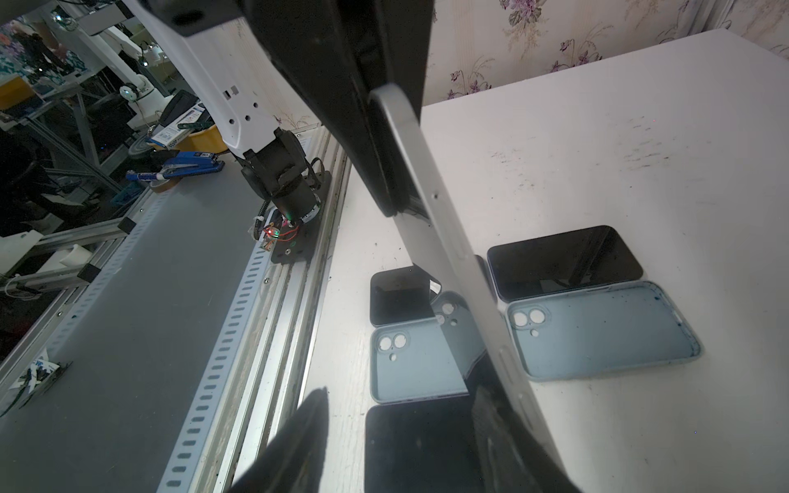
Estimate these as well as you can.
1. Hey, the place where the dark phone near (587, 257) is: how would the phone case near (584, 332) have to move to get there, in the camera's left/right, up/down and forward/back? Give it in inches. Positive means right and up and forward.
+1.2, +2.6, +1.6
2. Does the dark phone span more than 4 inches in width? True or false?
false
